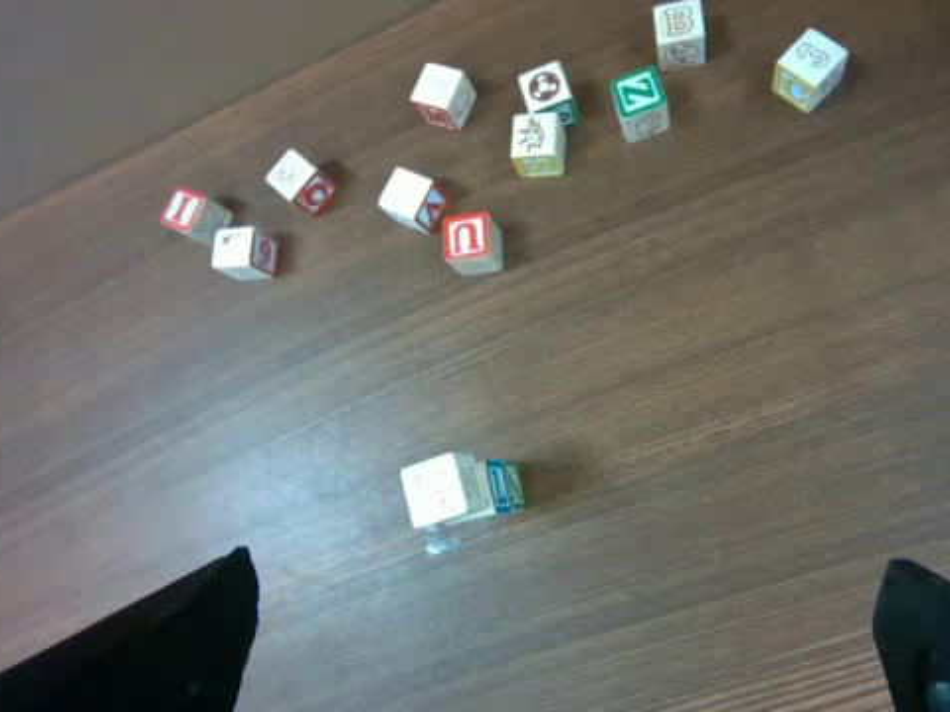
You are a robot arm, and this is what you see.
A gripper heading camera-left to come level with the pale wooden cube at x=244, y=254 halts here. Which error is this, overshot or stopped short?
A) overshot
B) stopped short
B
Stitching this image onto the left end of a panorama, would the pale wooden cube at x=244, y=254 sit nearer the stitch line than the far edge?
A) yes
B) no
B
